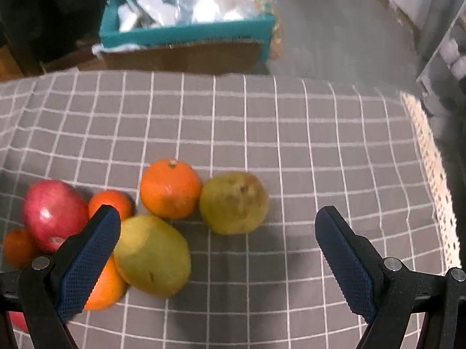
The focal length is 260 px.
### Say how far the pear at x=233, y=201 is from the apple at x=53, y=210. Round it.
16 cm

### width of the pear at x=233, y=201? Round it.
6 cm

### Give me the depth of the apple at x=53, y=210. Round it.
20 cm

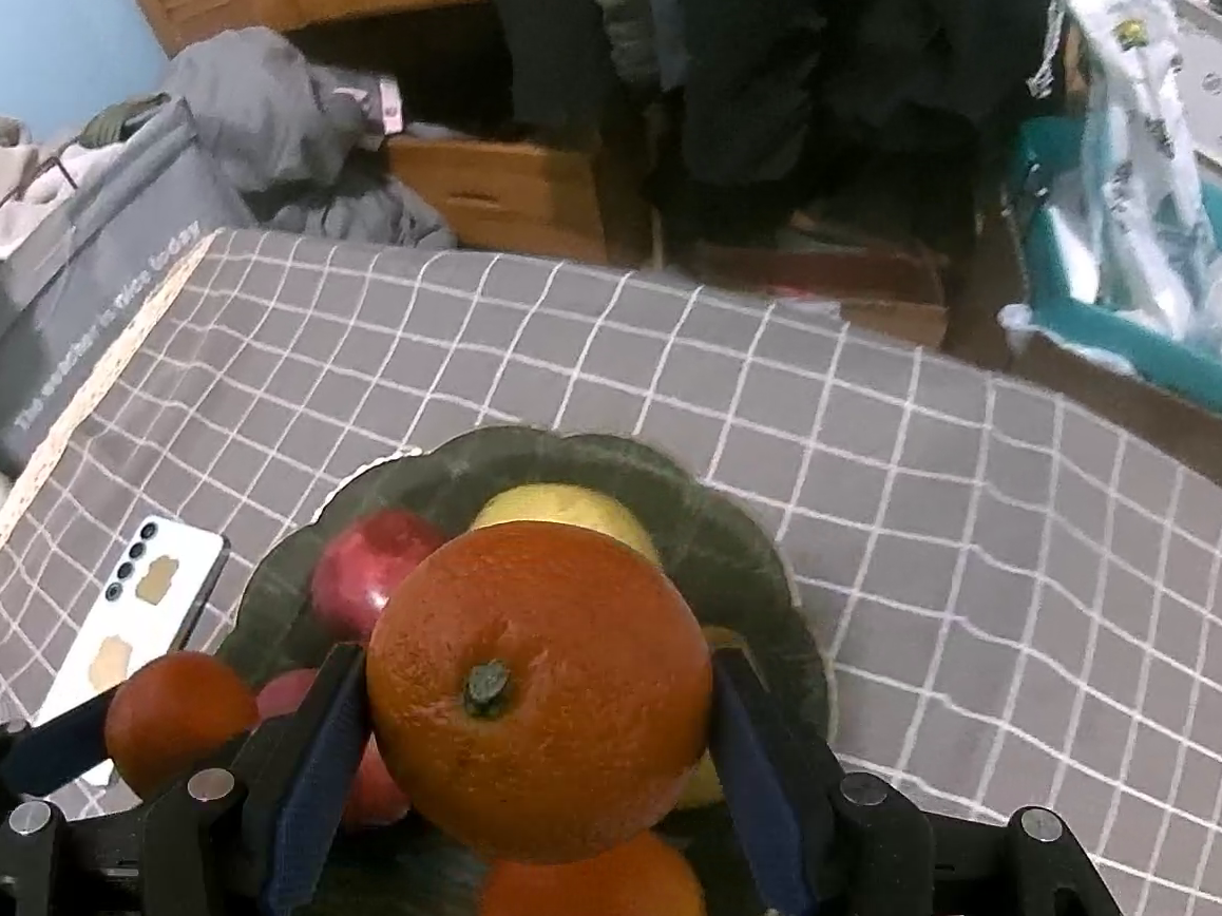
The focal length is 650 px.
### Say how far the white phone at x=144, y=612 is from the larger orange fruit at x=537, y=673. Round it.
31 cm

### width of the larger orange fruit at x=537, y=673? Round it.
6 cm

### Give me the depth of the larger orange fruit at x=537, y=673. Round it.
9 cm

